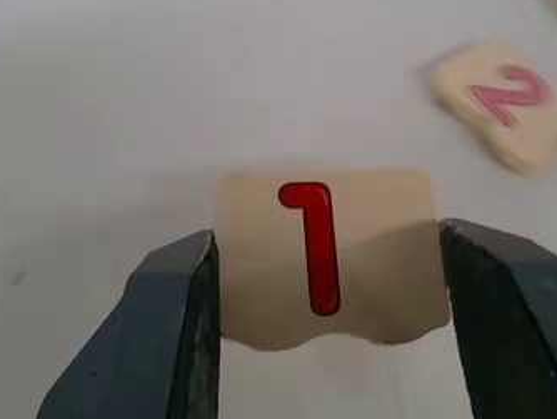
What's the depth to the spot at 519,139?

Roughly 0.158 m from the viewpoint.

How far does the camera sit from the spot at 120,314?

About 0.072 m.

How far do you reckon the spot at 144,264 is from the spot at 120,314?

My estimate is 0.015 m.

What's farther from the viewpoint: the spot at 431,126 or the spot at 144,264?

Looks like the spot at 431,126.

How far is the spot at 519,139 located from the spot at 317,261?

That's roughly 0.081 m.

